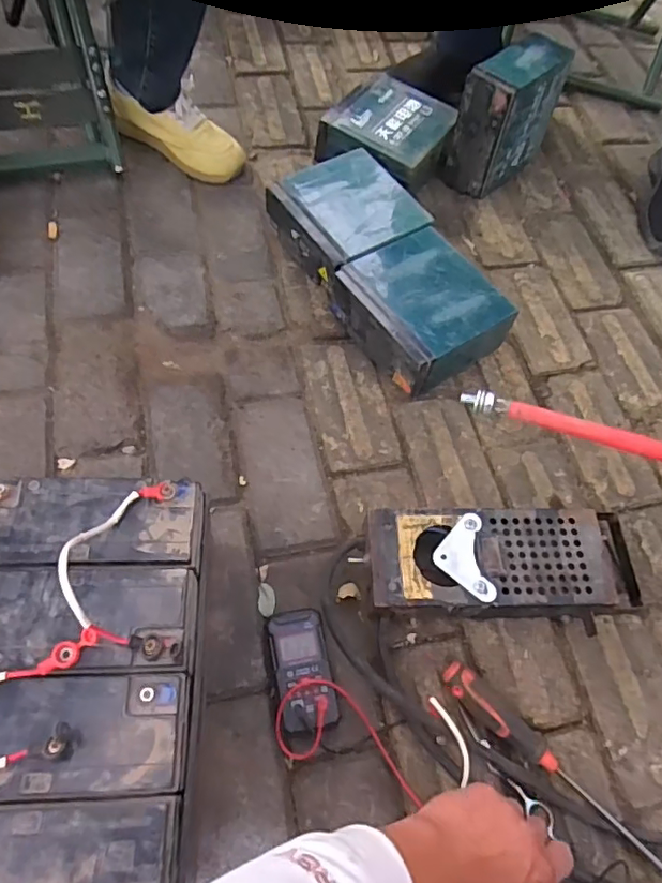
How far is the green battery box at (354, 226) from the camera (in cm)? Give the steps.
Opposite edges: (289, 254), (389, 173)
Actual size ≈ 18.4 cm
Apparent size = √((389 - 289)² + (254 - 173)²) = 129 px
Focal length ≈ 600 px
Distance from the camera = focal length × actual size / apparent size = 600 × 18.4 / 129 = 85.6 cm
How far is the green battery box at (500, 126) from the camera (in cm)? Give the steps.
Opposite edges: (533, 34), (473, 198)
Actual size ≈ 27.2 cm
Apparent size = √((533 - 473)² + (198 - 34)²) = 175 px
Distance from the camera = focal length × actual size / apparent size = 600 × 27.2 / 175 = 93.3 cm
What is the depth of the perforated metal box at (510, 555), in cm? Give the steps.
Opposite edges: (371, 573), (635, 573)
Actual size ≈ 28.5 cm
Apparent size = 635 - 371 = 264 px
Distance from the camera = focal length × actual size / apparent size = 600 × 28.5 / 264 = 64.8 cm
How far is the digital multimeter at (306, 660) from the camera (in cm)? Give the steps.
Opposite edges: (289, 611), (313, 732)
Actual size ≈ 12.2 cm
Apparent size = √((313 - 289)² + (732 - 611)²) = 123 px
Distance from the camera = focal length × actual size / apparent size = 600 × 12.2 / 123 = 59.5 cm
